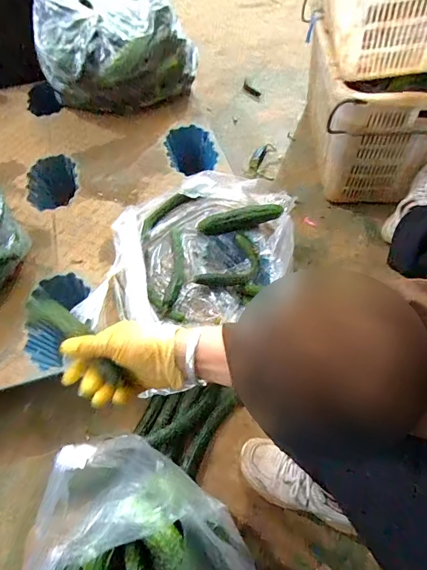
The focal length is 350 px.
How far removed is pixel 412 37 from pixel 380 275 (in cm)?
54.6

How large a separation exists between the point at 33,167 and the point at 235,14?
1.44 m

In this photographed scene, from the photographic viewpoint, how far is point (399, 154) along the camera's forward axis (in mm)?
908

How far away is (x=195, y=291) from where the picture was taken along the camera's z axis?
0.77 metres

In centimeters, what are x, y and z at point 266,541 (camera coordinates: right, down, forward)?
(9.8, 47.7, 64.4)

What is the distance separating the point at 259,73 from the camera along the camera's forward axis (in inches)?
58.01

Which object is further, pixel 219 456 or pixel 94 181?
pixel 94 181

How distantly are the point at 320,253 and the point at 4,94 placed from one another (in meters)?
1.21

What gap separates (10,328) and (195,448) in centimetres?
46.9

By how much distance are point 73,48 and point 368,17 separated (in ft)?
2.45

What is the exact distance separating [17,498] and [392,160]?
3.820 ft

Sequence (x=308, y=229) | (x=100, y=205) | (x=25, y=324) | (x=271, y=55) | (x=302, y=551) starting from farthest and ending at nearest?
(x=271, y=55) > (x=308, y=229) > (x=100, y=205) > (x=25, y=324) > (x=302, y=551)

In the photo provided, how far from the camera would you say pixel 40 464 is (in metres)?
0.76

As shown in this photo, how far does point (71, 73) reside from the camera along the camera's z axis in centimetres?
102.0

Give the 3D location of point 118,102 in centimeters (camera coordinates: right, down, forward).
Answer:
(-28.9, -55.4, 107.9)

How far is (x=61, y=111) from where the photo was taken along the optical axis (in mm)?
1141

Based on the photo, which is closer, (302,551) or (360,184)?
(302,551)

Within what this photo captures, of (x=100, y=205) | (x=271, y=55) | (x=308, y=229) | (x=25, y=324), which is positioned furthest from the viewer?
(x=271, y=55)

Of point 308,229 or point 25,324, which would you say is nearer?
point 25,324

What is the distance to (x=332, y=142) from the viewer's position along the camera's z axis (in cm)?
99.9

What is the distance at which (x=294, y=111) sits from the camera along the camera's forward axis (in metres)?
1.32

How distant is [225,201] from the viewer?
90.8 cm

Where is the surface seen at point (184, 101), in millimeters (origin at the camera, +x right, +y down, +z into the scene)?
(-93, -587, 1138)
